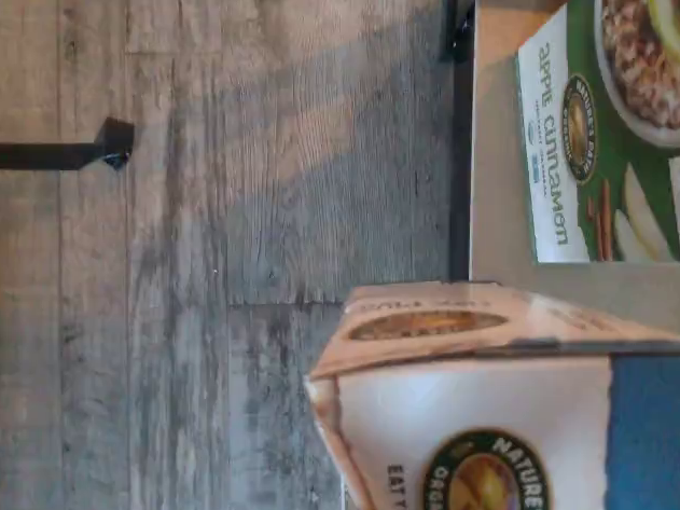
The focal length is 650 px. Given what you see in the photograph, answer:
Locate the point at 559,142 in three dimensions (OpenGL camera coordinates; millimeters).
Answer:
(109, 56, -325)

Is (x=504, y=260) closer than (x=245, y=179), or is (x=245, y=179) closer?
(x=504, y=260)

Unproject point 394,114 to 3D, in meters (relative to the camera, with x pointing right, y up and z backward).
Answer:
(0.039, 0.100, -0.467)

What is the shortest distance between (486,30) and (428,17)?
94 millimetres

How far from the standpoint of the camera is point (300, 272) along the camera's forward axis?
463mm

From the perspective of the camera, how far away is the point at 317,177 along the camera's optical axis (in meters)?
0.47

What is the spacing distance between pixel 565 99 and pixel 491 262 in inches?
4.28

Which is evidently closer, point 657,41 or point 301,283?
point 657,41

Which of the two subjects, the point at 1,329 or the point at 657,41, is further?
the point at 1,329

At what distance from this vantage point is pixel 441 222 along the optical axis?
1.528ft

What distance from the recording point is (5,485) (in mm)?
459

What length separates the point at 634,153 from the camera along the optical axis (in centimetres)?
25.4

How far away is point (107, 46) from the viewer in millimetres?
467

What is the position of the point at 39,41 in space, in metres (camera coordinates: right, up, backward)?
(-0.212, 0.150, -0.467)

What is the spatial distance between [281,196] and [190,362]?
13.4 cm

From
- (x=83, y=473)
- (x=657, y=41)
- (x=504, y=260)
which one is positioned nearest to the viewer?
(x=657, y=41)

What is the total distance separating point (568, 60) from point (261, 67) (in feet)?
0.76

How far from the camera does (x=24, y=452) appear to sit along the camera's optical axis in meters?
0.46

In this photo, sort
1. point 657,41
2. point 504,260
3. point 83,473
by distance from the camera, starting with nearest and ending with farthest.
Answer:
point 657,41 → point 504,260 → point 83,473

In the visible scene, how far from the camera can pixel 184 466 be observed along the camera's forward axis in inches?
18.09

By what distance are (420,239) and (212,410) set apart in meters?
0.19

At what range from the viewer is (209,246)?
463mm

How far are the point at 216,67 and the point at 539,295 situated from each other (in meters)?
0.27
